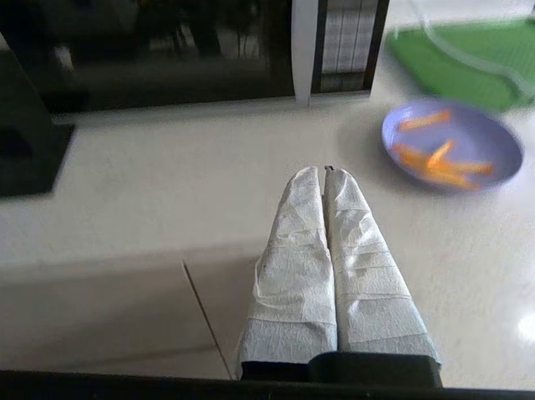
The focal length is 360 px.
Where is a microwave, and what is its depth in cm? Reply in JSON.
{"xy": [117, 53], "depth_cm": 48.0}
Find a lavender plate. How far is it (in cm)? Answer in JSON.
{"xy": [484, 141], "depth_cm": 53.3}
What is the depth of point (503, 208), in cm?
45.3
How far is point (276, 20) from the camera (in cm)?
47.1
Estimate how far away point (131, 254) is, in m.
0.42
